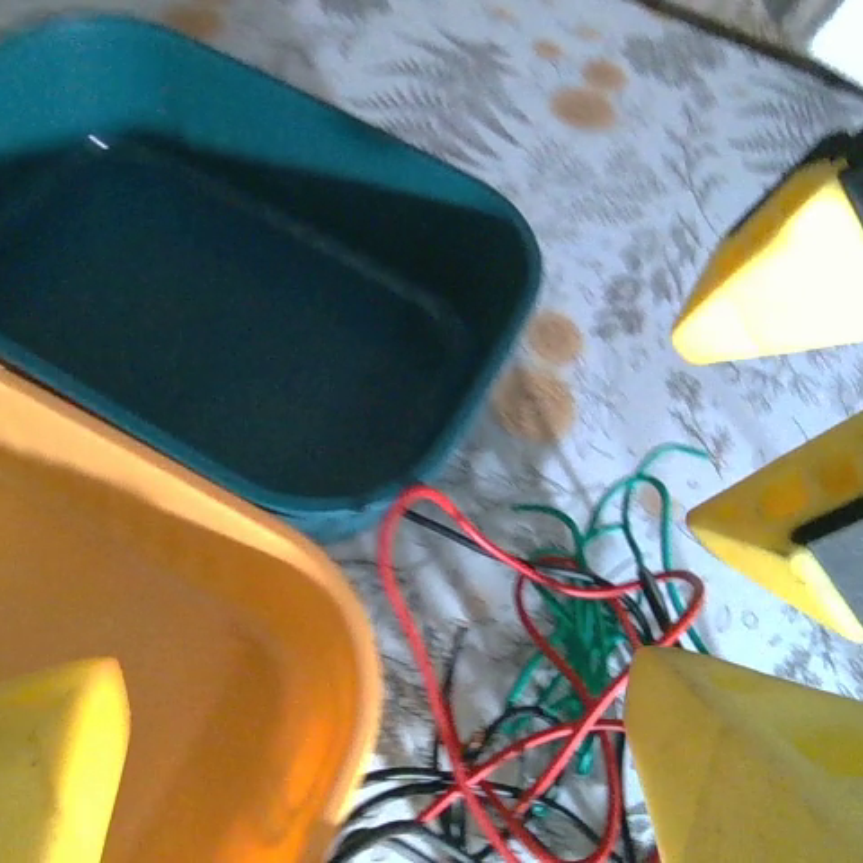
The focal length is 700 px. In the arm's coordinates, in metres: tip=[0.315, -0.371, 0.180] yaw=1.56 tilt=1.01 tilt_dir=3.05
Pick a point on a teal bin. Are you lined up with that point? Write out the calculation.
Teal bin: at (320, 135)
Going straight down, the gripper lands at: (333, 767)
Error right in the image ≈ -0.008 m
Error up in the image ≈ 0.240 m
Image right, in the arm's axes = (cos(yaw), sin(yaw)) = (cos(1.56), sin(1.56)) = (0.011, 1.000)
Image up, in the arm's axes = (-sin(yaw), cos(yaw)) = (-1.000, 0.011)
Move = error right * image right + error up * image up = -0.008 * (0.011, 1.000) + 0.240 * (-1.000, 0.011) = (-0.240, -0.005) m
Target = tip + move = (0.315, -0.371) + (-0.240, -0.005) = (0.075, -0.376) m
Distance to move = sqrt((-0.240)^2 + (-0.005)^2) = 0.240 m
Lined up (within 0.02 m)? 0.240 >= 0.02, so no
